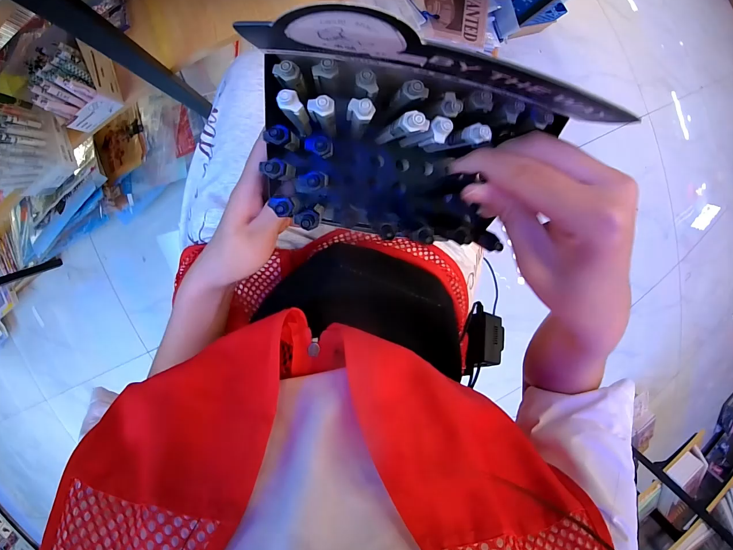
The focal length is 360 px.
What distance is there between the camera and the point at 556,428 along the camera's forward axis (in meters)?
0.233

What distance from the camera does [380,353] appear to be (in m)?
0.254

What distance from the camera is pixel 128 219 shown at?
0.856 meters

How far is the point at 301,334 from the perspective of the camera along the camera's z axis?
267 millimetres

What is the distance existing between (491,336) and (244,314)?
1.106ft

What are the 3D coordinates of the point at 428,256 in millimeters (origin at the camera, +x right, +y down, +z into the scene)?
(76, -22, 431)

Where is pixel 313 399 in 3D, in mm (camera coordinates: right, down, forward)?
(-35, 85, 229)

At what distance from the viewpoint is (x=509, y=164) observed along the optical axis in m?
0.135

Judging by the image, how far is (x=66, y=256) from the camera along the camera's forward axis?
2.840 feet

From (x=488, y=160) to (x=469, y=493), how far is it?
0.581 ft

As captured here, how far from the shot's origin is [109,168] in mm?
762

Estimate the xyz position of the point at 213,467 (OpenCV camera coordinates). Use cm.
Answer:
(-8.1, 10.6, 15.8)

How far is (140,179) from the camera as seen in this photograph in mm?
798

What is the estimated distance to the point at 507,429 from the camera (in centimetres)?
23.6
